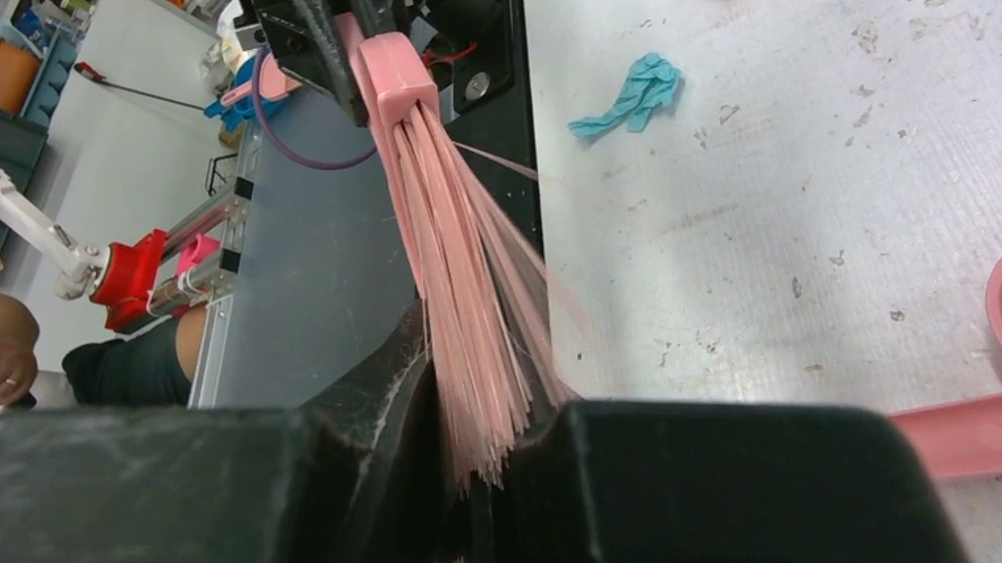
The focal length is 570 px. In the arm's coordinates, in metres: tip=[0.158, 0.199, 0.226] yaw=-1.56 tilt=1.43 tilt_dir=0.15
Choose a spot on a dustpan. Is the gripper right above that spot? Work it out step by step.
Dustpan: at (964, 434)
Going straight down, the gripper lands at: (749, 432)
Gap right in the image: about 0.086 m
Gap up in the image: about -0.016 m
Image right, in the arm's axes = (cos(yaw), sin(yaw)) = (cos(-1.56), sin(-1.56)) = (0.011, -1.000)
Image up, in the arm's axes = (-sin(yaw), cos(yaw)) = (1.000, 0.011)
Move = gap right * image right + gap up * image up = 0.086 * (0.011, -1.000) + (-0.016) * (1.000, 0.011) = (-0.015, -0.086) m
Goal = tip + move = (0.158, 0.199) + (-0.015, -0.086) = (0.143, 0.113) m
Length of the move = sqrt((-0.015)^2 + (-0.086)^2) = 0.087 m
Lined up (within 0.02 m)? 0.087 >= 0.02, so no
